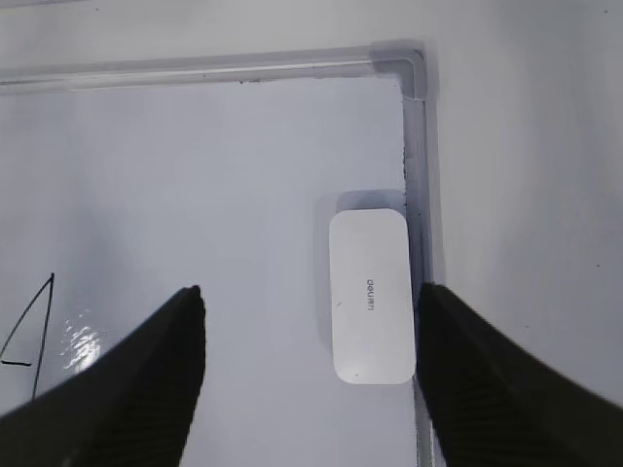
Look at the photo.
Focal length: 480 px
Can you tell how far the eraser @ [370, 291] is from the camera? No need to be exact. Answer in a sentence. Answer: It's roughly 0.36 m from the lens.
Are the camera and pixel [100, 198] less than 0.99 m apart? Write 1 for yes and 0 for no. Answer: 1
What depth does the camera see pixel [316, 280] at? No need to be exact. Tell me briefly. Answer: Maybe 0.40 m.
how far away is pixel [305, 403] from the camera in this shot
No need to be exact. Tell me briefly. Answer: Somewhere near 0.39 m.
What's the distance from my viewpoint to pixel [510, 81]? No need to be exact. Tell me briefly. Answer: Maybe 0.41 m.
